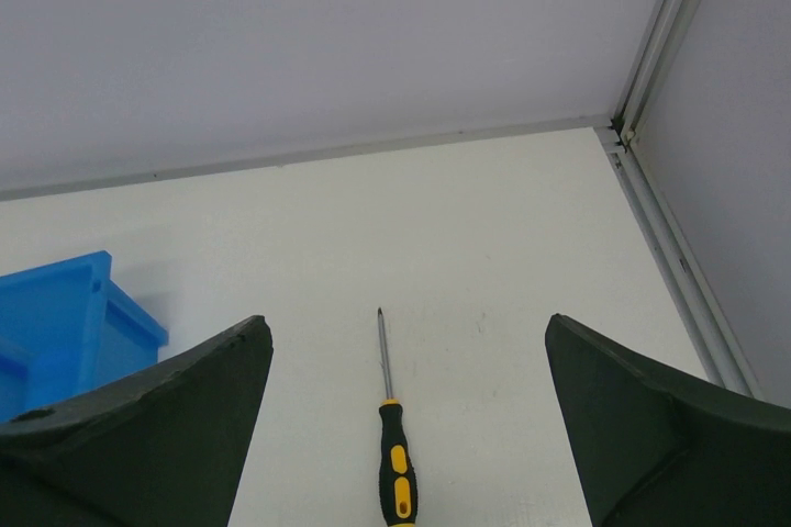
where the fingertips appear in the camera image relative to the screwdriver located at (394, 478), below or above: above
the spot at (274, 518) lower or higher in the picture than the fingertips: lower
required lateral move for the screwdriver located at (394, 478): left
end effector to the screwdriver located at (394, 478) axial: 2.8 cm
